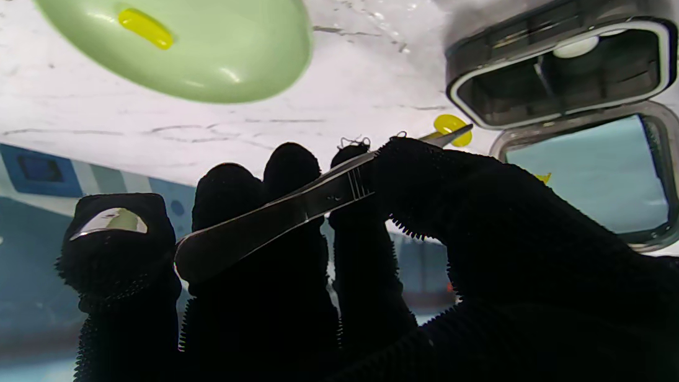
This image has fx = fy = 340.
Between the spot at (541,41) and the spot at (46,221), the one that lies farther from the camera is the spot at (46,221).
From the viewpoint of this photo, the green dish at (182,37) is 5.8 in away.
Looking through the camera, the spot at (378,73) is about 6.9 in away.
